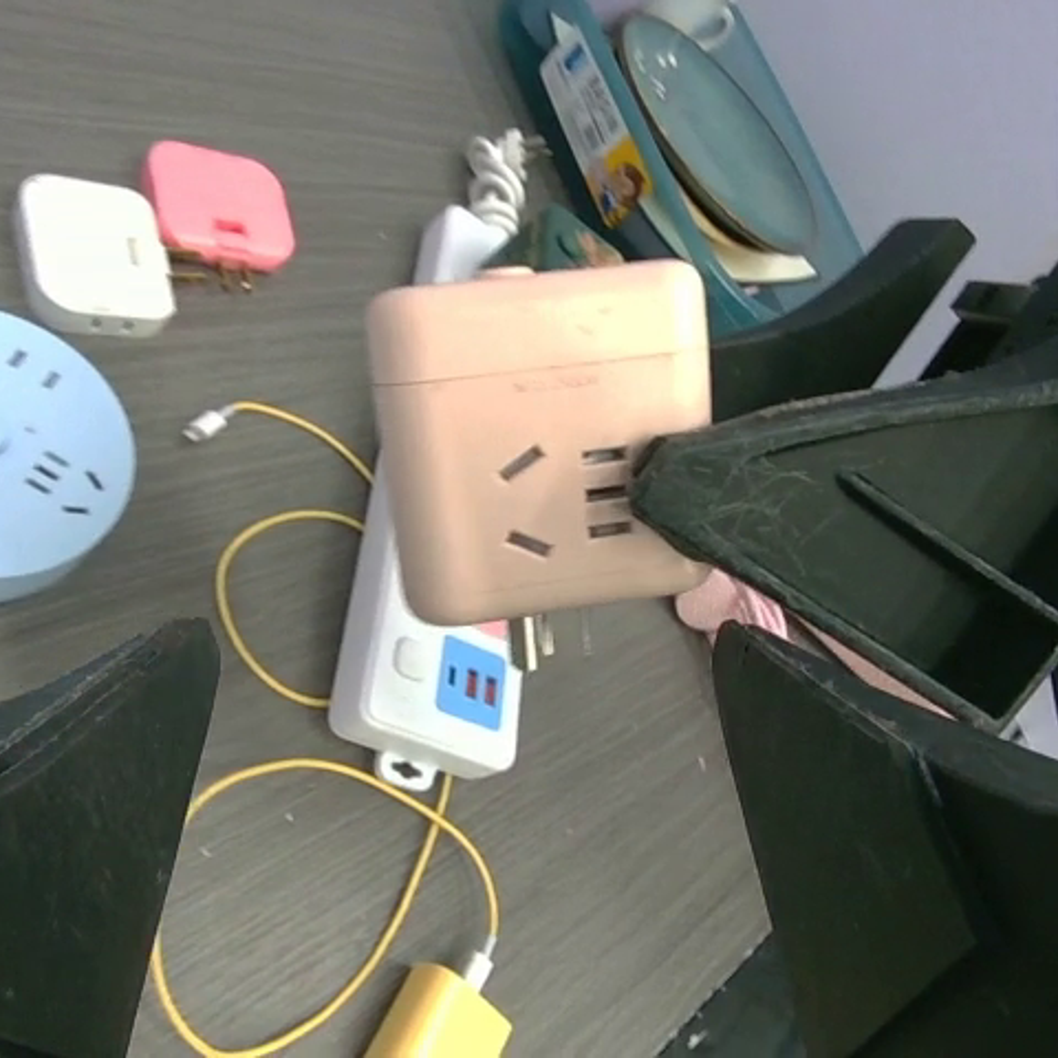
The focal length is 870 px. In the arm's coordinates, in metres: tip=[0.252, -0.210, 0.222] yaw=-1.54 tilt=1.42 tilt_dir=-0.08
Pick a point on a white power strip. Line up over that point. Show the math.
White power strip: pixel (424, 693)
Going straight down, the gripper lands at: (463, 639)
Gap right in the picture ≈ 0.099 m, after correcting for the viewing angle (in raw pixels, the point is left of the landing spot)
Gap up in the picture ≈ 0.055 m, after correcting for the viewing angle (in raw pixels, the point is below the landing spot)
Picture right, in the arm's axes = (cos(yaw), sin(yaw)) = (cos(-1.54), sin(-1.54)) = (0.031, -1.000)
Picture up, in the arm's axes = (-sin(yaw), cos(yaw)) = (1.000, 0.031)
Move = gap right · picture right + gap up · picture up = 0.099 · (0.031, -1.000) + 0.055 · (1.000, 0.031) = (0.058, -0.097) m
New position = tip + move = (0.252, -0.210) + (0.058, -0.097) = (0.310, -0.307) m
Distance to move = √(0.058² + (-0.097)²) = 0.113 m
Lined up before moving (within 0.02 m)? 0.113 ≥ 0.02, so no
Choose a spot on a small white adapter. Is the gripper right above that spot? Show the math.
Small white adapter: pixel (95, 270)
Going straight down, the gripper lands at: (463, 639)
Gap right in the picture ≈ -0.056 m
Gap up in the picture ≈ 0.205 m
Picture right, in the arm's axes = (cos(yaw), sin(yaw)) = (cos(-1.54), sin(-1.54)) = (0.031, -1.000)
Picture up, in the arm's axes = (-sin(yaw), cos(yaw)) = (1.000, 0.031)
Move = gap right · picture right + gap up · picture up = -0.056 · (0.031, -1.000) + 0.205 · (1.000, 0.031) = (0.203, 0.062) m
New position = tip + move = (0.252, -0.210) + (0.203, 0.062) = (0.455, -0.148) m
Distance to move = √(0.203² + 0.062²) = 0.212 m
Lined up (within 0.02 m)? 0.212 ≥ 0.02, so no
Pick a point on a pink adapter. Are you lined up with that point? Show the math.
Pink adapter: pixel (223, 210)
Going straight down, the gripper lands at: (463, 639)
Gap right in the picture ≈ -0.012 m
Gap up in the picture ≈ 0.266 m
Picture right, in the arm's axes = (cos(yaw), sin(yaw)) = (cos(-1.54), sin(-1.54)) = (0.031, -1.000)
Picture up, in the arm's axes = (-sin(yaw), cos(yaw)) = (1.000, 0.031)
Move = gap right · picture right + gap up · picture up = -0.012 · (0.031, -1.000) + 0.266 · (1.000, 0.031) = (0.266, 0.020) m
New position = tip + move = (0.252, -0.210) + (0.266, 0.020) = (0.518, -0.190) m
Distance to move = √(0.266² + 0.020²) = 0.267 m
Lined up (within 0.02 m)? 0.267 ≥ 0.02, so no
